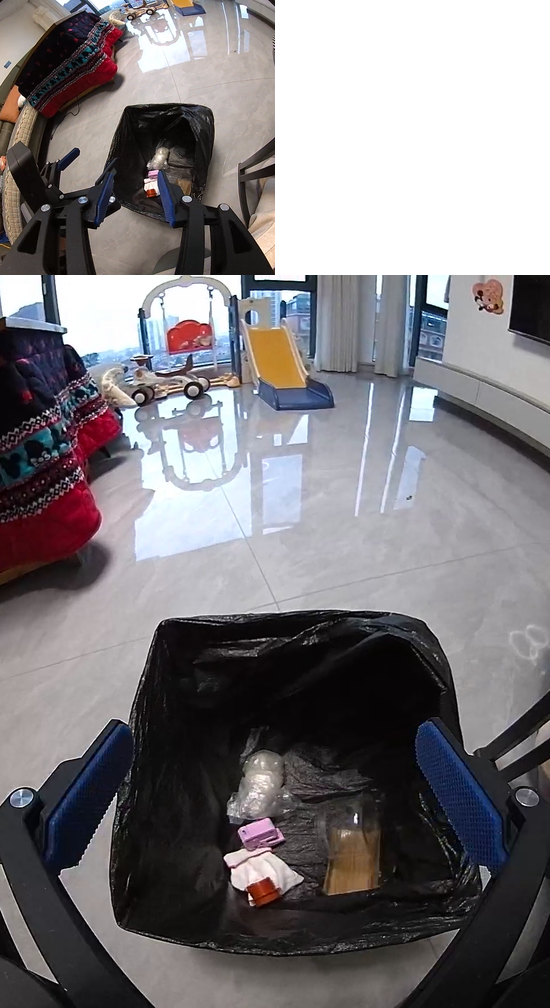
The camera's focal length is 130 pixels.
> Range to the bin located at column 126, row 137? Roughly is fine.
~49 cm
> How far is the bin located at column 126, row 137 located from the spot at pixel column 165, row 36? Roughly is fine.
~116 cm
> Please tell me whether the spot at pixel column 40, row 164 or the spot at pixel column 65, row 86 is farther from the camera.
The spot at pixel column 40, row 164
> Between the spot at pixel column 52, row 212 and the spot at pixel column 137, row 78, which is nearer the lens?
The spot at pixel column 52, row 212
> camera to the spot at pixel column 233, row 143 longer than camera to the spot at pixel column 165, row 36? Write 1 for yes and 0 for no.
0
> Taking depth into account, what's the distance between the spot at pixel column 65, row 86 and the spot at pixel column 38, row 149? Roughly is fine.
~69 cm
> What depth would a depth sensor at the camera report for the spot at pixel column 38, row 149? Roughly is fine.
~102 cm
